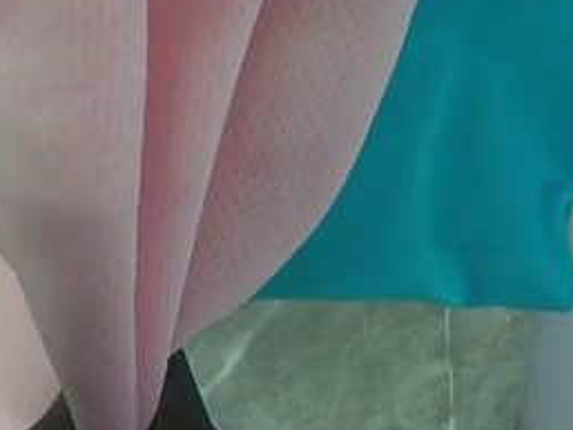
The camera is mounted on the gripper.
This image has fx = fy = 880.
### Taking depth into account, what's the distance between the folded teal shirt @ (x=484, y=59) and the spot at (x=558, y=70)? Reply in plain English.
A straight line from the folded teal shirt @ (x=484, y=59) to the spot at (x=558, y=70) would be 2.7 cm long.

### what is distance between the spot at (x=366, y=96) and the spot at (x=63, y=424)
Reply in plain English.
A straight line from the spot at (x=366, y=96) to the spot at (x=63, y=424) would be 5.7 cm long.

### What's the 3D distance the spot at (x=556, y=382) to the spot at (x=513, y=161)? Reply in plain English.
In the real scene, the spot at (x=556, y=382) and the spot at (x=513, y=161) are separated by 17.5 cm, point to point.

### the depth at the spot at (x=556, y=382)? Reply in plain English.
The distance between the lens and the spot at (x=556, y=382) is 44.8 cm.

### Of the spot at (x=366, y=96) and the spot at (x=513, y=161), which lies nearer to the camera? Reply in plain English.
Between the spot at (x=513, y=161) and the spot at (x=366, y=96), the nearer to the camera turns out to be the spot at (x=366, y=96).

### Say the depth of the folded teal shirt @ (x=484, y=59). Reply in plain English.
From the viewpoint of this photo, the folded teal shirt @ (x=484, y=59) is 29.8 cm away.

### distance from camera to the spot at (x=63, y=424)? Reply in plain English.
From the lens, the spot at (x=63, y=424) is about 10.1 cm away.

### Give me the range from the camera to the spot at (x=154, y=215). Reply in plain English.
The camera sees the spot at (x=154, y=215) at a depth of 10.3 cm.

